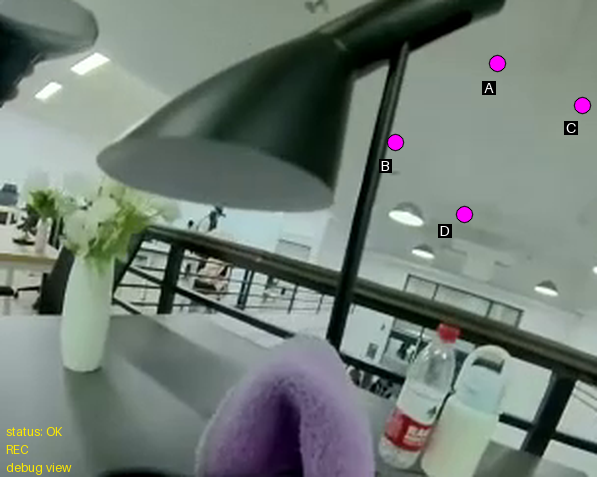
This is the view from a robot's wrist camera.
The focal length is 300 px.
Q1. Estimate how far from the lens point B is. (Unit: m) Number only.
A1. 4.54

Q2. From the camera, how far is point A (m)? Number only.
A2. 2.53

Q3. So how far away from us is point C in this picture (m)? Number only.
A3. 2.26

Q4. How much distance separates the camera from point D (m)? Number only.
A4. 5.46

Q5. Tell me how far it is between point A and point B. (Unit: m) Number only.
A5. 2.08

